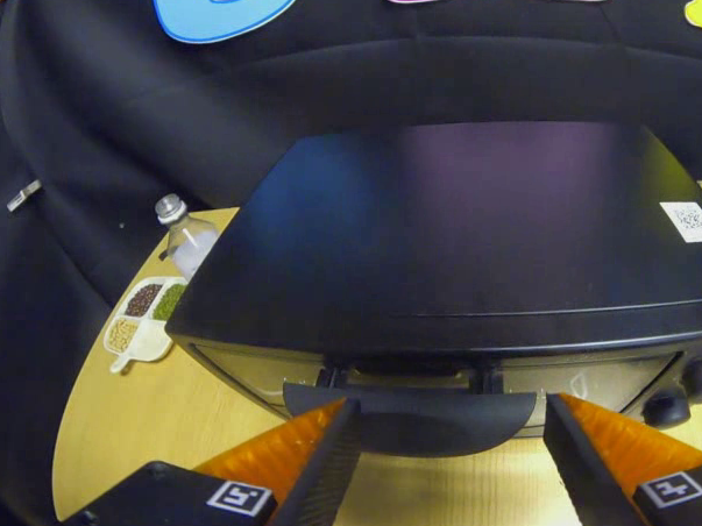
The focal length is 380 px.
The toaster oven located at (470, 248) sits 6.7 inches from the camera.
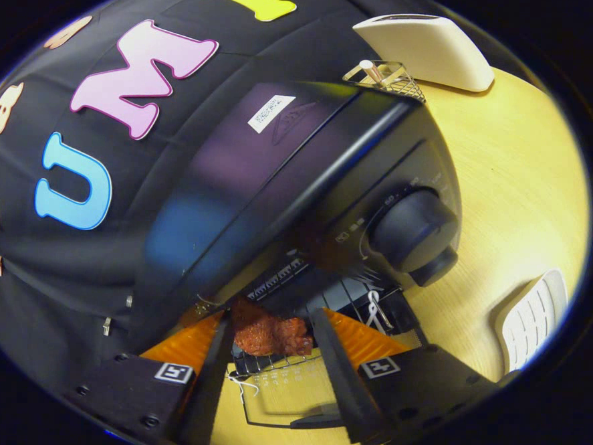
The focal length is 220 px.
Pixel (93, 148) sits 13.8 inches from the camera.
